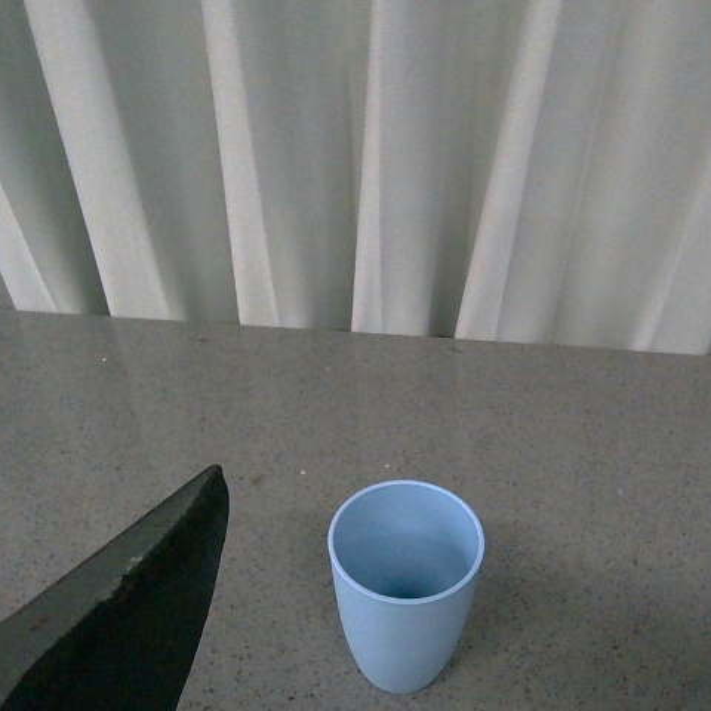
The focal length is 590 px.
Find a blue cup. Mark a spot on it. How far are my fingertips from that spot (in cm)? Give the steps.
Where the fingertips would meet: pixel (466, 488), depth ~ 10.2 cm
Blue cup: pixel (406, 541), depth ~ 34.8 cm
Ahead = object depth - fingertip depth = 34.8 - 10.2 = 24.6 cm
Right of the fingertips ~ -1.3 cm
Down from the fingertips ~ 8.3 cm
Distance = sqrt(ahead**2 + right**2 + down**2) = sqrt(24.6**2 + (-1.3)**2 + 8.3**2) = 26.0 cm
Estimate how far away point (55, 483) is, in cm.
46.3
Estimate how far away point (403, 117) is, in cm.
53.4
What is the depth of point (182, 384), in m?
0.590
